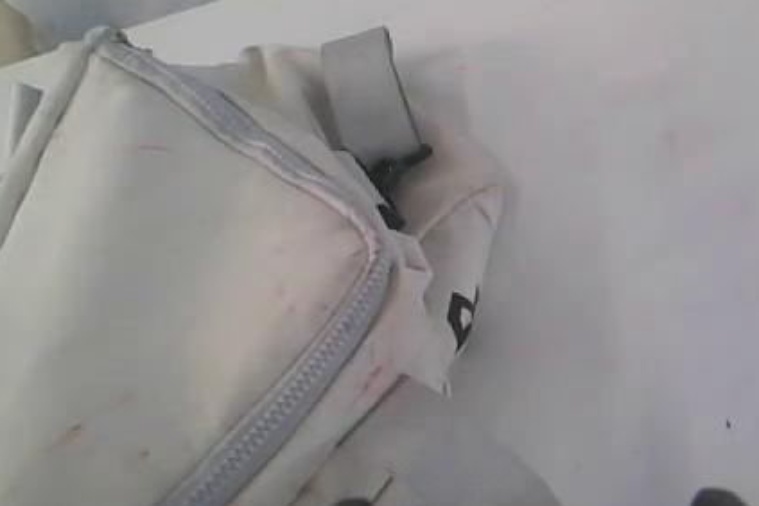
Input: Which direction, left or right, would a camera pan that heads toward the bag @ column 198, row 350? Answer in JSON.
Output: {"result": "left"}
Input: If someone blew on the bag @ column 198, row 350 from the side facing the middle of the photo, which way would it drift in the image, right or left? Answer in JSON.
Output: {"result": "left"}
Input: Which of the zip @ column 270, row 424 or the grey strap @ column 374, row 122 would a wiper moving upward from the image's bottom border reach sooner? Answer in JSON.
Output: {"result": "the zip"}
